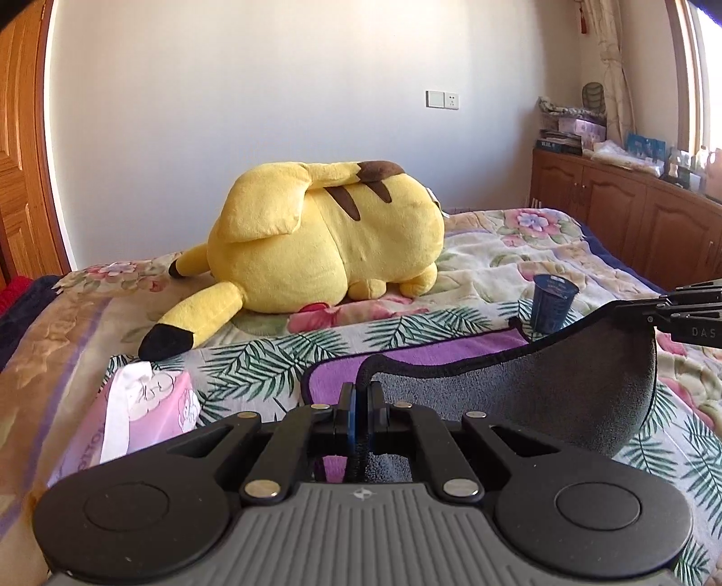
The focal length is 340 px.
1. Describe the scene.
A bedroom is seen from behind a dark gripper, with a bed covered in floral and leaf-patterned fabric. On the bed are a big yellow plush toy, a pink pack, a dark blue cup, and purple and grey cloths, with the grey one lifted at one corner by another gripper. Wooden cabinets stand by a window on the right, and there is a wooden door on the left.
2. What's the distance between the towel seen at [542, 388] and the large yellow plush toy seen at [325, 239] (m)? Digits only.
0.372
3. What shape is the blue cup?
It is round and tapered, like a cone with its tip cut off.
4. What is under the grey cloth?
A purple cloth with a dark border is partly under it.
